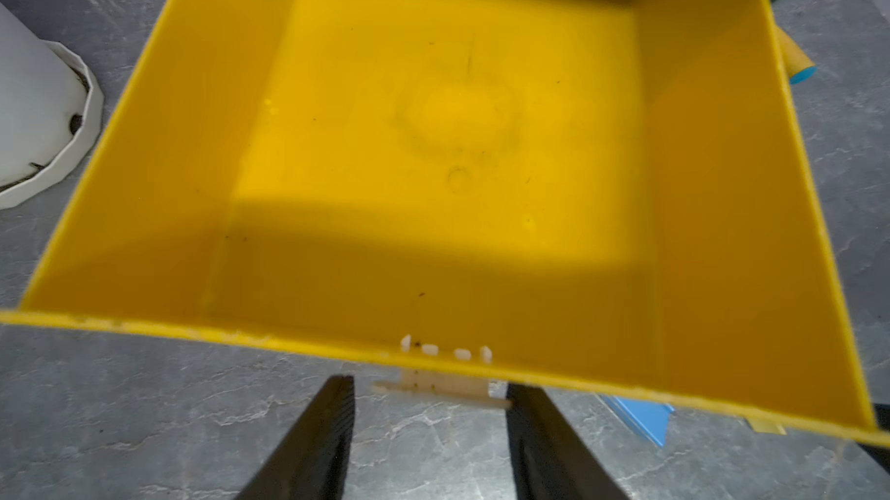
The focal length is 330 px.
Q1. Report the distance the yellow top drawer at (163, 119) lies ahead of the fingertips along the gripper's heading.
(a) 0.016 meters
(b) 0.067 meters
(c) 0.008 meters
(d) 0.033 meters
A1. (d)

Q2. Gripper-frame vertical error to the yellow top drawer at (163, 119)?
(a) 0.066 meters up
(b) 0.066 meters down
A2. (a)

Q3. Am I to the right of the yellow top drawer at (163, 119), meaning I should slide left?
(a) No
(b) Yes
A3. (b)

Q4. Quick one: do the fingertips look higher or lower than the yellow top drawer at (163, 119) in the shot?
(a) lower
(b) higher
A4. (a)

